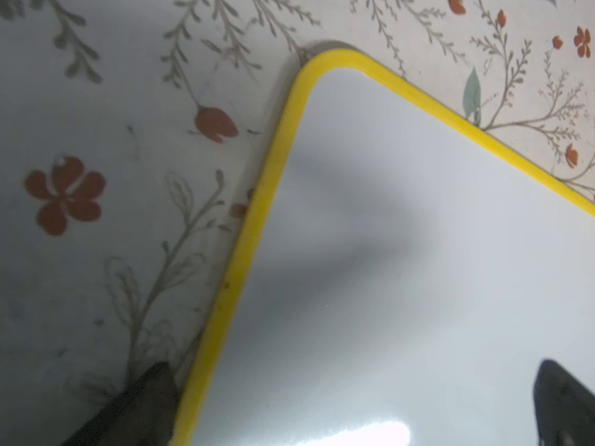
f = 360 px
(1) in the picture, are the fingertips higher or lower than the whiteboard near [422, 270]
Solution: lower
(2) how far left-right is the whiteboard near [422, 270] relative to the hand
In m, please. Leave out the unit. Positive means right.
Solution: +0.027
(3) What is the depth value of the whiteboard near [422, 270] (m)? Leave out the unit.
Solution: 0.136
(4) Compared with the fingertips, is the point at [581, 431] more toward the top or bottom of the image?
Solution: bottom
